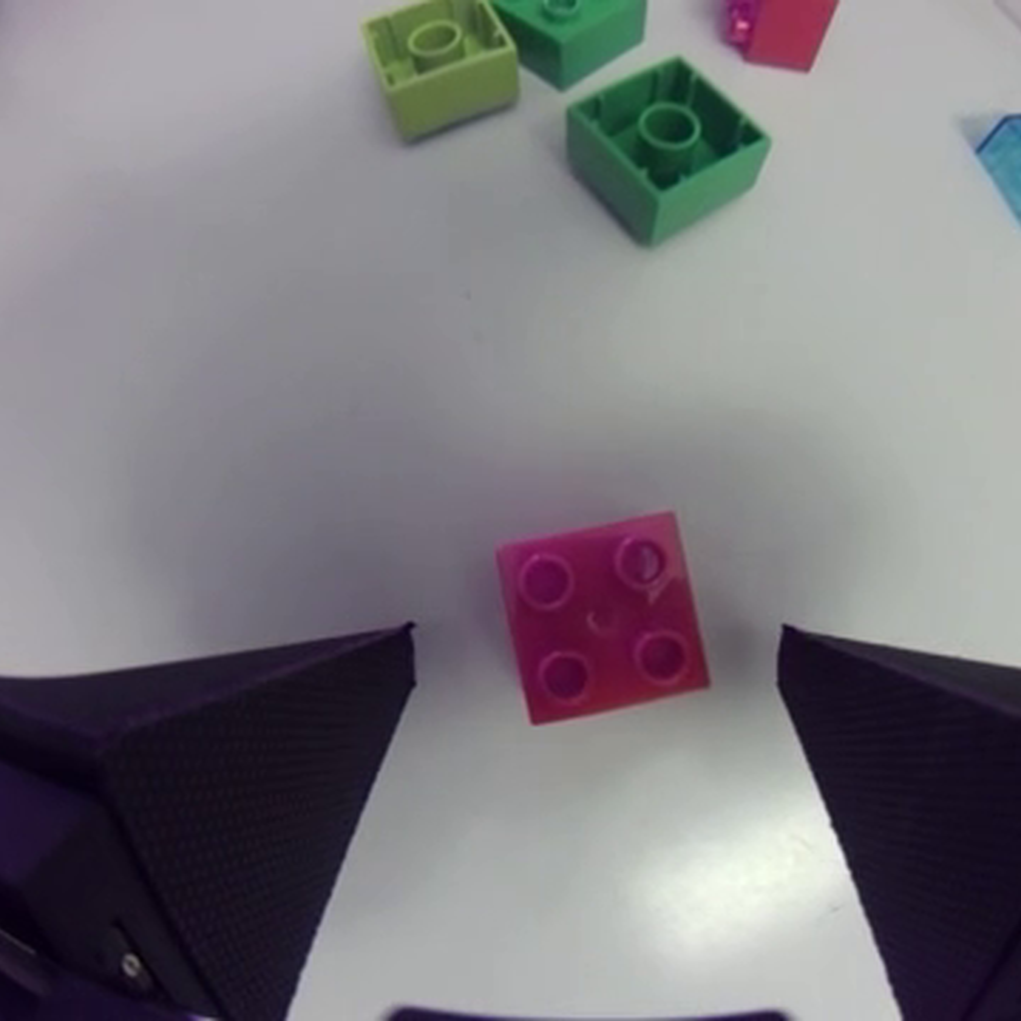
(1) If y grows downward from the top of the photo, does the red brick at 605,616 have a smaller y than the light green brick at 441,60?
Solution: no
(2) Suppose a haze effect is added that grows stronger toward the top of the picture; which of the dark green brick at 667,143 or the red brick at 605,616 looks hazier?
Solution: the dark green brick
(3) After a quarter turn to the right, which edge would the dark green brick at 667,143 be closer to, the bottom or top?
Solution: bottom
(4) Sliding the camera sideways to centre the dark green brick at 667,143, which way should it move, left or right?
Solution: right
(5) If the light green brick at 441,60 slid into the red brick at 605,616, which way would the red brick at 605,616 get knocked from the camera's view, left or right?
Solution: right
